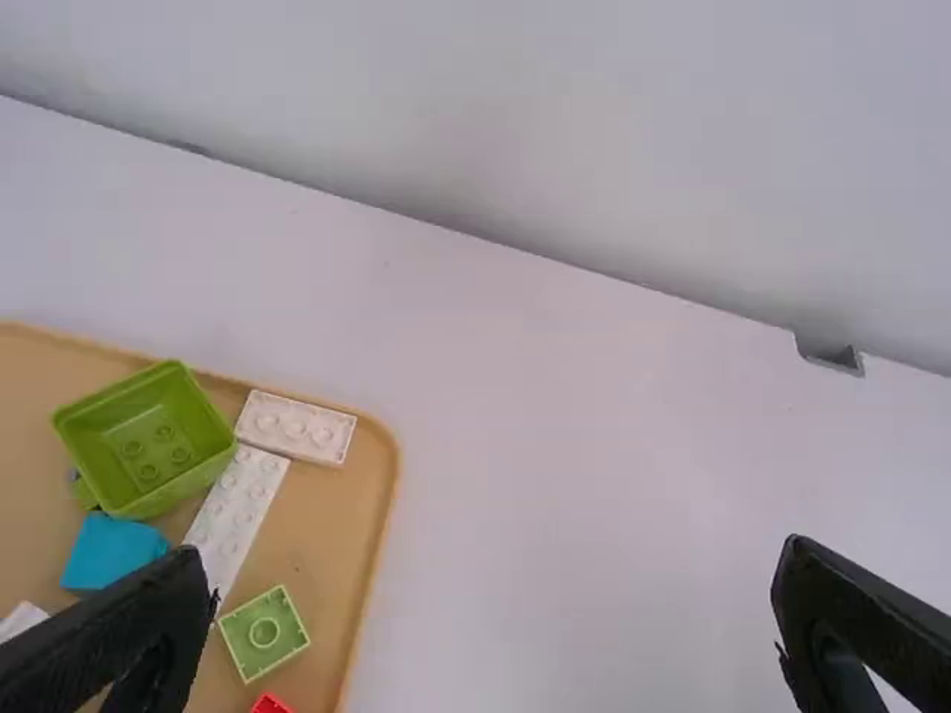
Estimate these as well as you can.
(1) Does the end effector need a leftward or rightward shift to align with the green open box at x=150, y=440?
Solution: Left.
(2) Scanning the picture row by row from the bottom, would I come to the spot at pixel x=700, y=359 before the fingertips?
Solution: No.
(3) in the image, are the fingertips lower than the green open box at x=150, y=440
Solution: Yes.
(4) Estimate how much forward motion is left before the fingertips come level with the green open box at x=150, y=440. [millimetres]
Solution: 186 mm.
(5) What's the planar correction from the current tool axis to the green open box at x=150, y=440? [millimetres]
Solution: 179 mm to the left and 99 mm down.
